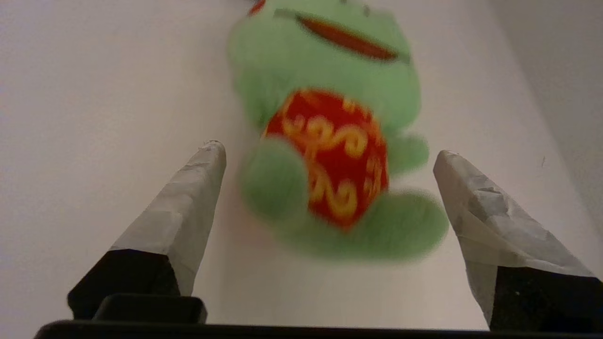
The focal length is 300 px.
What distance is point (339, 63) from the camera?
162 mm

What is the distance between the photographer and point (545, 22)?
1.122 feet

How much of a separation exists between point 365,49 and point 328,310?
14.9cm

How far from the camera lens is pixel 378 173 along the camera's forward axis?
0.498 feet

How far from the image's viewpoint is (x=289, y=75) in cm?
15.8

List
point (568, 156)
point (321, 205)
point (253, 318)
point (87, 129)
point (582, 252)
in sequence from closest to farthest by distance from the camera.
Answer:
point (321, 205)
point (253, 318)
point (87, 129)
point (582, 252)
point (568, 156)

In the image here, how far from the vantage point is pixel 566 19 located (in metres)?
0.32

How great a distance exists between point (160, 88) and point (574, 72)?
0.39 m

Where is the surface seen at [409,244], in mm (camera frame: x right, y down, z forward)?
(52, 36, 147)

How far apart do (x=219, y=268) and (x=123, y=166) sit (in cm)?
8.6

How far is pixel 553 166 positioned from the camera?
11.68 inches

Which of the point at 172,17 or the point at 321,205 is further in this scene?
the point at 172,17

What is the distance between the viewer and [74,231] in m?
0.16

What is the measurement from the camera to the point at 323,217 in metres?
0.14

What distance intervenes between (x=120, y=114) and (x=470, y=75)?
1.136 ft

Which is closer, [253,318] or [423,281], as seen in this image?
[253,318]

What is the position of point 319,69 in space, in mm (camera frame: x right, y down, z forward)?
(8, -53, 160)

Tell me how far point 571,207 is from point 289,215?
11.32 inches

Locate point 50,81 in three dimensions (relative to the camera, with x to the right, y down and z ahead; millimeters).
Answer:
(-168, -59, 200)

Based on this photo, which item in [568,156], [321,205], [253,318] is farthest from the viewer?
[568,156]

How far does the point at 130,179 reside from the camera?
0.18 m

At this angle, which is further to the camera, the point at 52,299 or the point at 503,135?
the point at 503,135

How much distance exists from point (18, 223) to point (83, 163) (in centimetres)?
4.2
